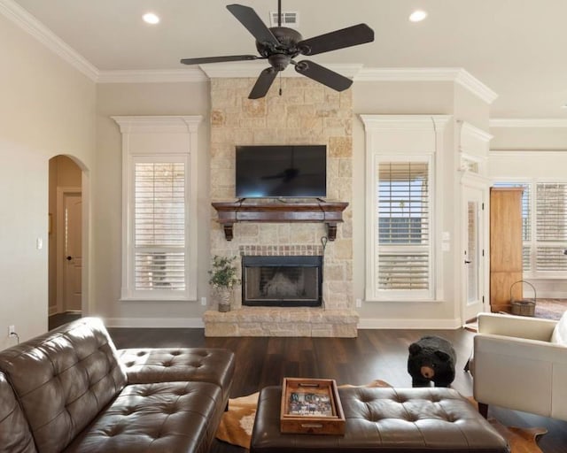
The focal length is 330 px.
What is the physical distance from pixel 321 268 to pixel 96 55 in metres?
4.12

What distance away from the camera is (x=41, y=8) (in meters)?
3.43

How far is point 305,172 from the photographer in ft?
14.8

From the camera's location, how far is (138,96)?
16.0ft

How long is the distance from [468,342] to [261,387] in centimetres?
281

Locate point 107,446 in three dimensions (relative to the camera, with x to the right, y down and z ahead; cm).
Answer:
(-76, 95, 144)

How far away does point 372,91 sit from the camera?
15.7 feet

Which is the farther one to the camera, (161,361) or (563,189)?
(563,189)

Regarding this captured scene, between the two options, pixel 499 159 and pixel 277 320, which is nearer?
pixel 277 320

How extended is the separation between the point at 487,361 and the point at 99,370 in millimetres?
2540

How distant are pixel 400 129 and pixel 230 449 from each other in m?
4.32

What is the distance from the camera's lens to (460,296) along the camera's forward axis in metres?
4.86

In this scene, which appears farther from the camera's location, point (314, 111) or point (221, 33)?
point (314, 111)

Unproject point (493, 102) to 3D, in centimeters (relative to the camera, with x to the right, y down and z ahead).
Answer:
(360, -214, 575)

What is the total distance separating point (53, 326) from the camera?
16.4 ft

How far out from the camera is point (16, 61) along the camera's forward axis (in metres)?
3.51

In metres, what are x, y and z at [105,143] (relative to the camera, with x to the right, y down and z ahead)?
(-2.59, -1.21, 4.89)

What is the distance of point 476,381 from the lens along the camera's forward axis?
2420 millimetres

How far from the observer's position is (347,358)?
146 inches

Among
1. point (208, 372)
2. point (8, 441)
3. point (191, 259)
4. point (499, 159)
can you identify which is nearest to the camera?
point (8, 441)

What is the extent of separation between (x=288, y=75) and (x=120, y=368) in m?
4.05

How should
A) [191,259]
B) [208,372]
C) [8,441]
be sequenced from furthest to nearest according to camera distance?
[191,259] > [208,372] > [8,441]

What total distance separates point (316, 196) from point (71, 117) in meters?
3.38
